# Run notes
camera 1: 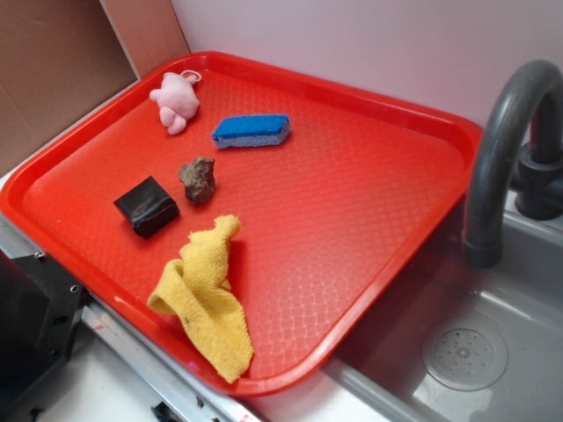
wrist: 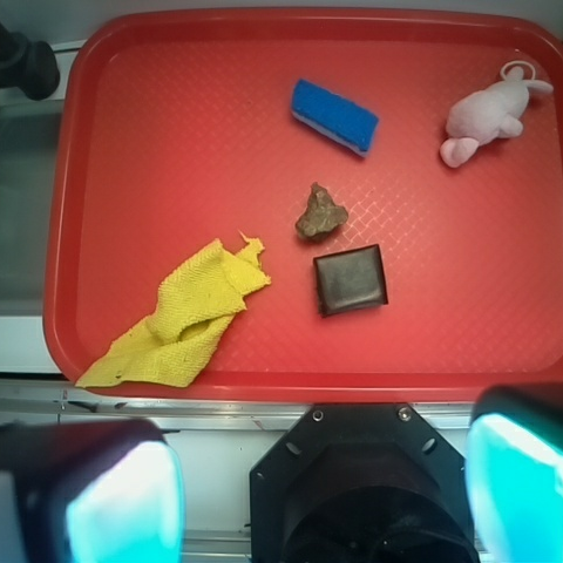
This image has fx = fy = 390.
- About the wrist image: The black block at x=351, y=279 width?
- about 5 centimeters
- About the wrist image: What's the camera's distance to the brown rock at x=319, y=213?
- about 28 centimeters
